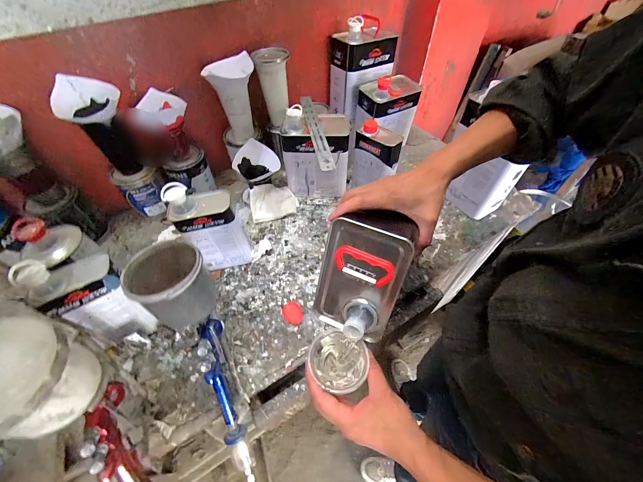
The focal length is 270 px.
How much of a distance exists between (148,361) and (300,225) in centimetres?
42.6

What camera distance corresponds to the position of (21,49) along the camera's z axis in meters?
0.485

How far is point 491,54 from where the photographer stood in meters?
0.954

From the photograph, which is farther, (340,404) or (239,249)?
(239,249)

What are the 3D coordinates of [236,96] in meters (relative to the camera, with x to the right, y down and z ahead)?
(-0.201, -0.340, 0.637)

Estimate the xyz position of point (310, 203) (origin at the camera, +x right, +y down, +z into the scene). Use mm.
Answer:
(-31, -104, 748)

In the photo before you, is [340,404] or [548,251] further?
[340,404]

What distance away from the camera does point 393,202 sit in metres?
0.346

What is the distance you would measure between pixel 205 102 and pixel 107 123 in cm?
25.2

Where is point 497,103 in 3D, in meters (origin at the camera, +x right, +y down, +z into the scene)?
(0.232, -0.181, 0.356)

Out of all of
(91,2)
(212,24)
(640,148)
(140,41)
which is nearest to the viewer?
(640,148)

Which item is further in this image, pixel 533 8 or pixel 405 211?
pixel 533 8

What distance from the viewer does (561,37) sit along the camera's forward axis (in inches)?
38.16

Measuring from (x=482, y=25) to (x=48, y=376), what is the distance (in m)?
1.247

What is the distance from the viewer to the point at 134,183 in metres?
0.643

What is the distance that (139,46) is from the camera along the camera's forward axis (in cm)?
56.1

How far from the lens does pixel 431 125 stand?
110.9 centimetres

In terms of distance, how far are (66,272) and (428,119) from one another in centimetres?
118.6

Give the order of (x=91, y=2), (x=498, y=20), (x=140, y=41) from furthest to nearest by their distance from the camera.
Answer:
(x=498, y=20) > (x=140, y=41) > (x=91, y=2)

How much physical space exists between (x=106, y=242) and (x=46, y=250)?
21.9 cm

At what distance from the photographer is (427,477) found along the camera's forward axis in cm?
26.9

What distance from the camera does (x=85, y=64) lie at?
535 millimetres

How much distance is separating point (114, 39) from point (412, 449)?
2.711ft
